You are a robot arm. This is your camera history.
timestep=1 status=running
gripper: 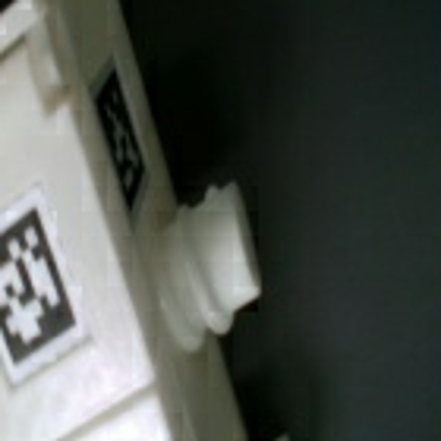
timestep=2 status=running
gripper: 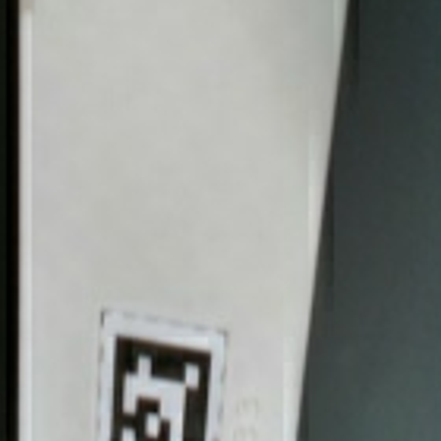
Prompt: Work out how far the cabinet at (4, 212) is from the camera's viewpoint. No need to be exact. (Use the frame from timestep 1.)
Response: 119 mm

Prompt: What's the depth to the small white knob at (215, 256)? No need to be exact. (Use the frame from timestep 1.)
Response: 140 mm

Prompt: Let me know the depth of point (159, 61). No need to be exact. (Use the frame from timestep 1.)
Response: 166 mm

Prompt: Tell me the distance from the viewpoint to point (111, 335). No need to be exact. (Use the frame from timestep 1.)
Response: 125 mm

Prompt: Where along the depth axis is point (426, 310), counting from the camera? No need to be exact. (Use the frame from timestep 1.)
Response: 181 mm

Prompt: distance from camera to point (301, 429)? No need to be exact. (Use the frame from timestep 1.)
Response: 196 mm

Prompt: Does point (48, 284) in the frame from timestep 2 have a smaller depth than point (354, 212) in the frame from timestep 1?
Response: Yes

